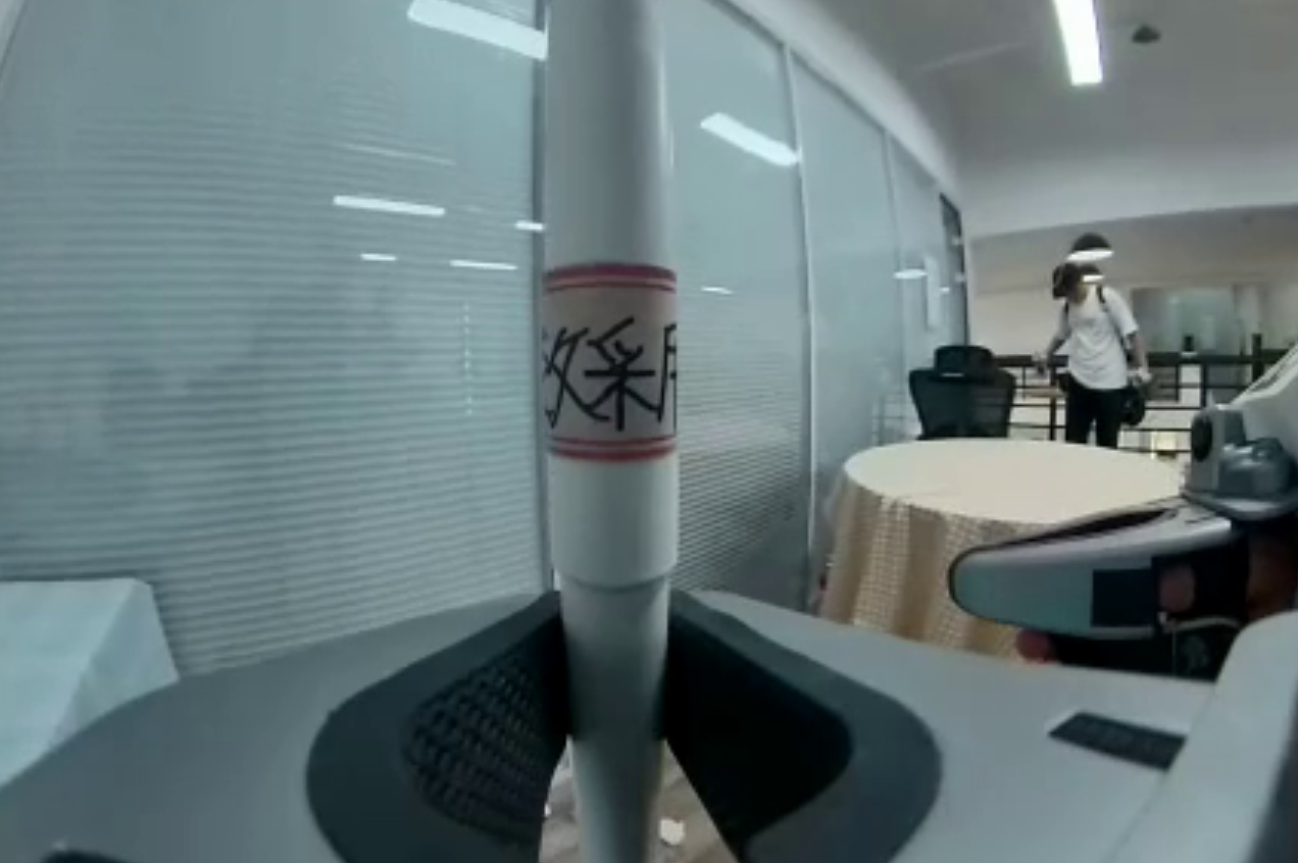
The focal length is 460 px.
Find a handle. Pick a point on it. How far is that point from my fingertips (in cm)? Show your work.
Where the fingertips would meet: pixel (637, 583), depth ≈ 11.0 cm
Handle: pixel (607, 200), depth ≈ 7.7 cm
Forward = object depth - fingertip depth = 7.7 - 11.0 = -3.3 cm
Right of the fingertips ≈ -0.8 cm
Down from the fingertips ≈ -8.3 cm
Total distance = √(forward² + right² + down²) = √((-3.3)² + (-0.8)² + (-8.3)²) = 9.0 cm
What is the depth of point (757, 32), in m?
1.454
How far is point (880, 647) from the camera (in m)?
0.068
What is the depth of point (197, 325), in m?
0.597
